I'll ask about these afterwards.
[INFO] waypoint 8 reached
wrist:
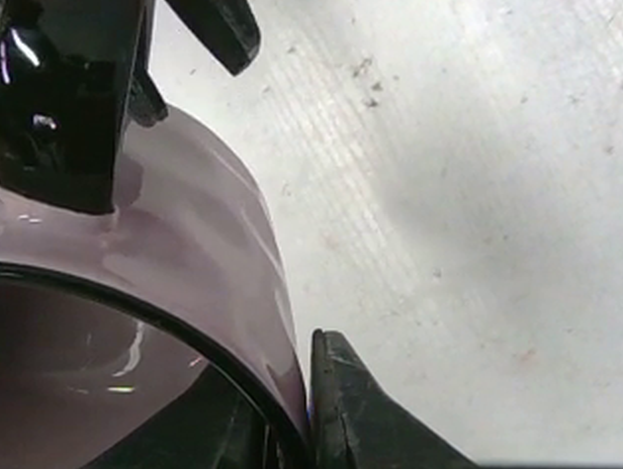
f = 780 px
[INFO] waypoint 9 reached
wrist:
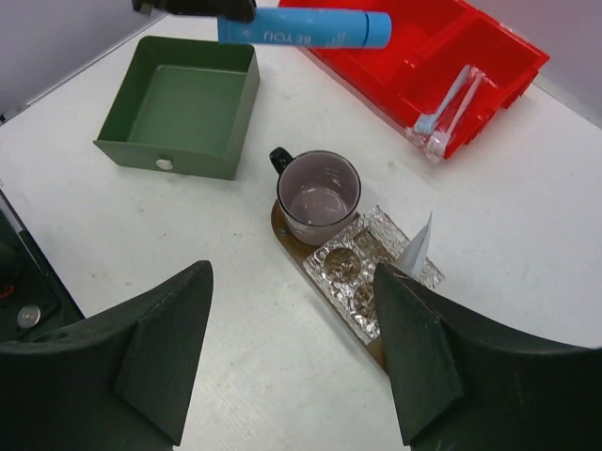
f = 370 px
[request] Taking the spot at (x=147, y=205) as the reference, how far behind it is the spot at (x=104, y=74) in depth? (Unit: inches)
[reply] about 3.6 inches
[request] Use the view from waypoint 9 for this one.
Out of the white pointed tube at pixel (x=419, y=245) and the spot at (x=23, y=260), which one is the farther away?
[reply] the spot at (x=23, y=260)
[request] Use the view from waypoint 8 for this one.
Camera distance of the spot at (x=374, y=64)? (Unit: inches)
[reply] about 13.8 inches
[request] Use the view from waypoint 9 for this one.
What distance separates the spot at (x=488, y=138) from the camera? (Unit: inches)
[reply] about 20.8 inches
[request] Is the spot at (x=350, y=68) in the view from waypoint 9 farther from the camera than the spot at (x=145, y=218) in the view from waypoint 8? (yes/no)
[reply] yes
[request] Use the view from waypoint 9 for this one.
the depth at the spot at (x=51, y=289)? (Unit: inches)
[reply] about 19.0 inches
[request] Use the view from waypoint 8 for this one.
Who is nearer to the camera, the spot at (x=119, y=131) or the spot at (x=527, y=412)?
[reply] the spot at (x=119, y=131)
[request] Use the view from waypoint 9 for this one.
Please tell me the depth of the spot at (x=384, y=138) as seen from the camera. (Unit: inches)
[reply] about 21.2 inches
